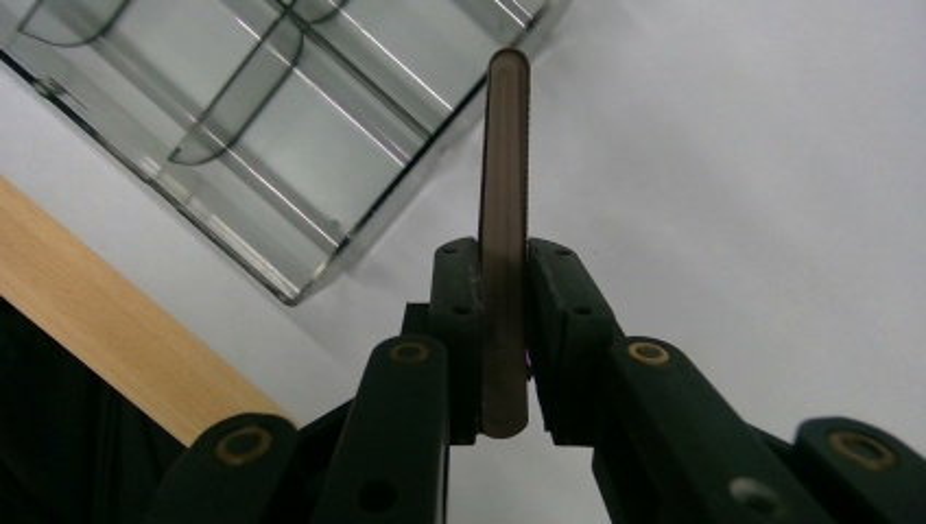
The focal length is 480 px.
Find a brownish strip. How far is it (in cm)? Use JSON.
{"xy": [503, 221], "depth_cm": 8.9}
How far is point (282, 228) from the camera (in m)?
0.173
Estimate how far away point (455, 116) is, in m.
0.124
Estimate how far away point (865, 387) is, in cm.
17.4
